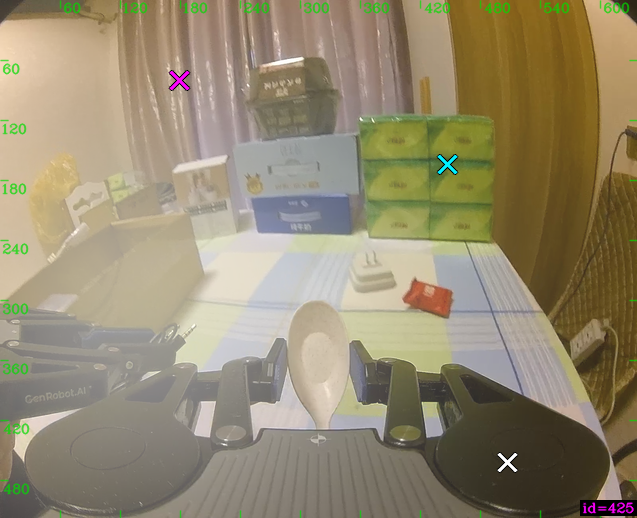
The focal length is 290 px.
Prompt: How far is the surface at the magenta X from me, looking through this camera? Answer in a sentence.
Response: From the viewpoint of this photo, the surface at the magenta X is 135.5 cm away.

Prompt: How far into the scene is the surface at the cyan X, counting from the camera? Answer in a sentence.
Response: From where the picture was taken, the surface at the cyan X is about 49.6 cm away.

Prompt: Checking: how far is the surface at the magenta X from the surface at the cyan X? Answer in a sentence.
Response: The Euclidean distance from the surface at the magenta X to the surface at the cyan X measures 167.2 cm.

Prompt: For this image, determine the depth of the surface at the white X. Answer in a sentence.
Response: The estimated depth of the surface at the white X from the camera is 4.1 cm.

